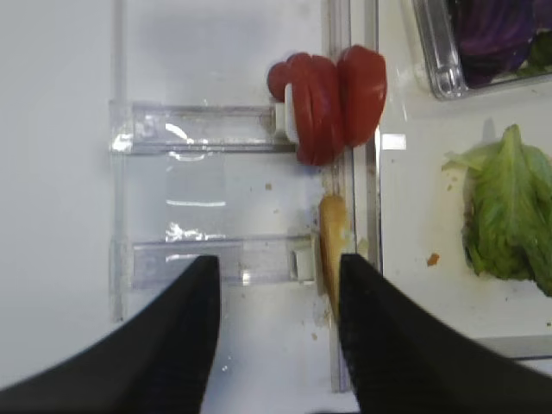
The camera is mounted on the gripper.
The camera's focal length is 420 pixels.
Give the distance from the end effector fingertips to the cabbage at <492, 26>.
~29.9 cm
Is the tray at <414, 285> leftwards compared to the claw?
No
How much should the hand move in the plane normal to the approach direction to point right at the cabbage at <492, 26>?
16.4 cm right and 6.6 cm up
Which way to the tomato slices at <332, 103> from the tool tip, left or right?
Right
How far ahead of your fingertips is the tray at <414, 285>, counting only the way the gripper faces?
~18.2 cm
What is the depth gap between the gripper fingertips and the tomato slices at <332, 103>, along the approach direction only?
~18.1 cm
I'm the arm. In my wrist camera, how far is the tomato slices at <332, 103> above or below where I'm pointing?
1.9 cm up
